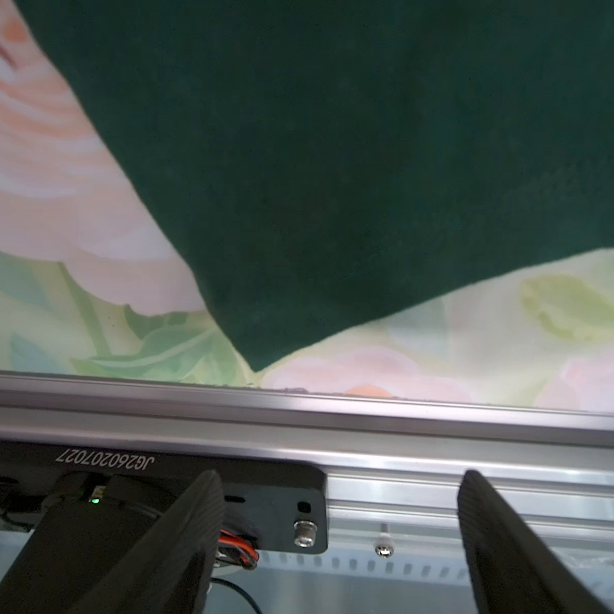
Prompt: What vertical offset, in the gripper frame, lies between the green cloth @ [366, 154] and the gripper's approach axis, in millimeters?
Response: up: 80 mm

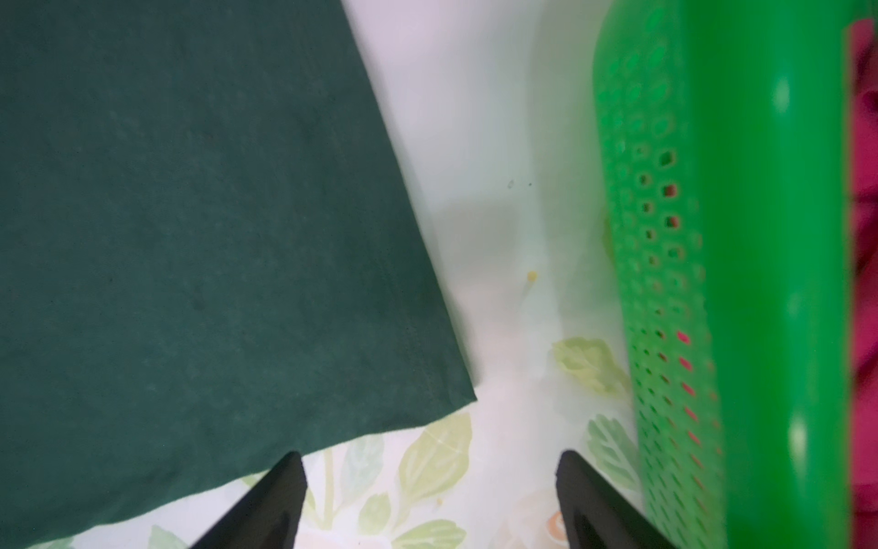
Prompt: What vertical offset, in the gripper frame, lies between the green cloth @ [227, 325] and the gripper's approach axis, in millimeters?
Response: up: 11 mm

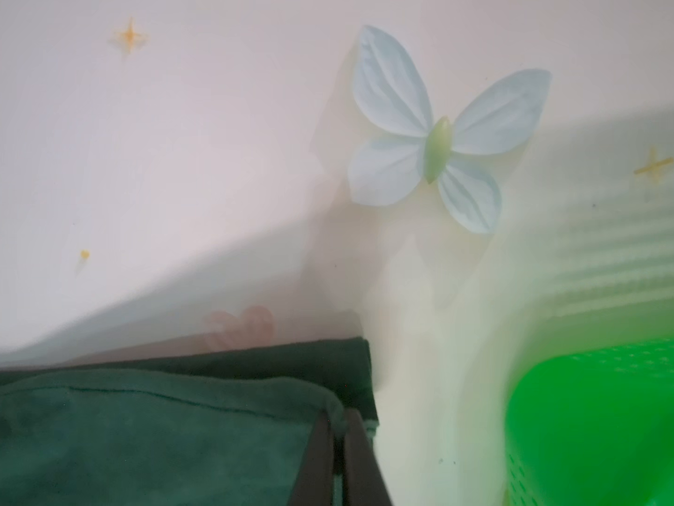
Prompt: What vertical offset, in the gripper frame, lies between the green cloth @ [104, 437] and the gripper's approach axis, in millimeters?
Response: down: 64 mm

